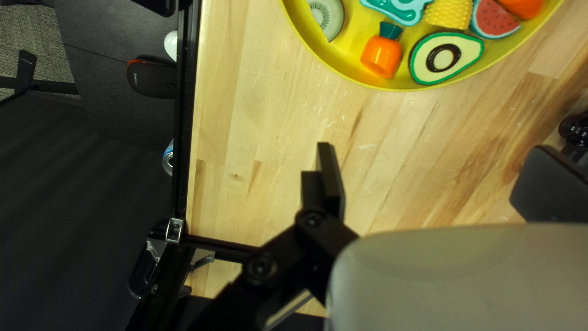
the plate at (362, 80) observed depth (cm): 31.3
range to the computer mouse at (152, 78) (cm): 55.9
spatial distance the computer mouse at (152, 78) to the carrot at (382, 57) (cm): 42.2
farther from camera (the carrot at (382, 57) vs the point at (13, 32)): point at (13, 32)
the point at (226, 205) z distance from camera (cm): 44.9
depth difference (the point at (60, 92) farther than the point at (455, 43)) (cm): 103.2
depth reading for the point at (213, 261) (cm): 51.8
